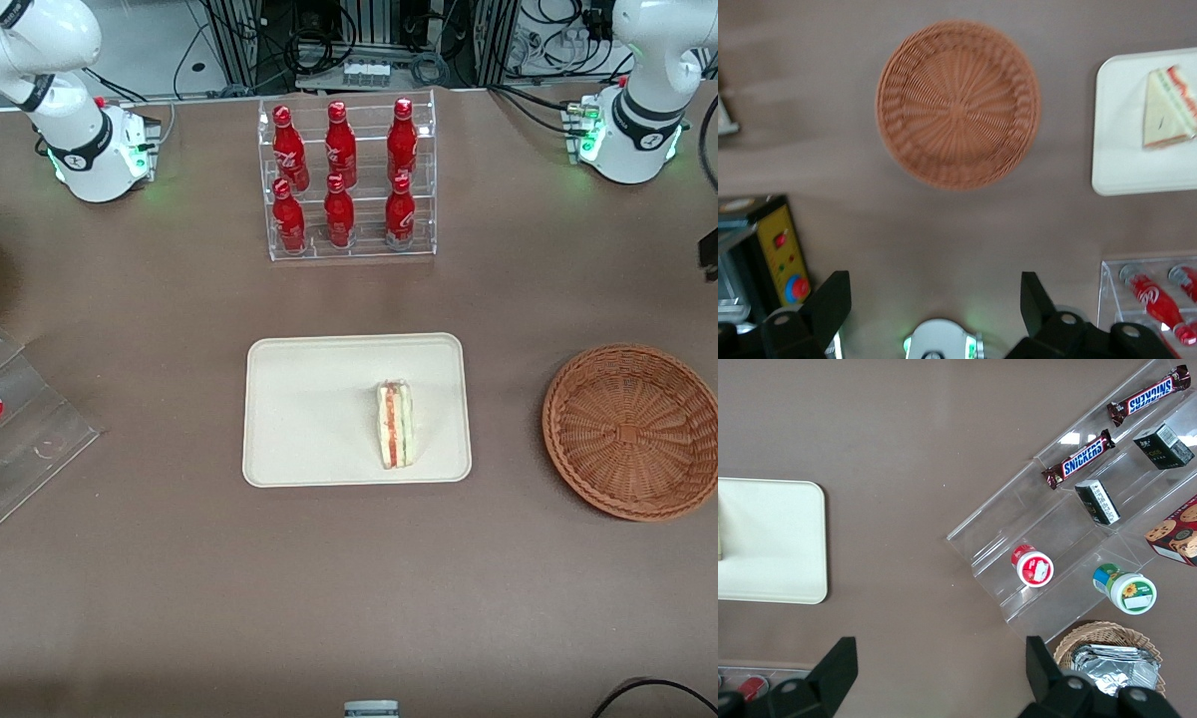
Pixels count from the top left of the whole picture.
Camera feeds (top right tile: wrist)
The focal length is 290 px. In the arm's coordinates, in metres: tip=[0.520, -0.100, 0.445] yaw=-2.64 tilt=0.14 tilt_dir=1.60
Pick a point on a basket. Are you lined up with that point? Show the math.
Basket: pixel (957, 105)
Where the gripper would land: (965, 147)
Offset right in the picture ≈ -0.014 m
Offset up in the picture ≈ 0.081 m
Picture right, in the arm's axes = (cos(yaw), sin(yaw)) = (cos(-2.64), sin(-2.64)) = (-0.877, -0.481)
Picture up, in the arm's axes = (-sin(yaw), cos(yaw)) = (0.481, -0.877)
Move = offset right × picture right + offset up × picture up = -0.014 × (-0.877, -0.481) + 0.081 × (0.481, -0.877) = (0.051, -0.064) m
New position = tip + move = (0.520, -0.100) + (0.051, -0.064) = (0.571, -0.164) m
Distance to move = √(0.051² + (-0.064)²) = 0.082 m
Lined up (within 0.02 m)? 0.082 ≥ 0.02, so no
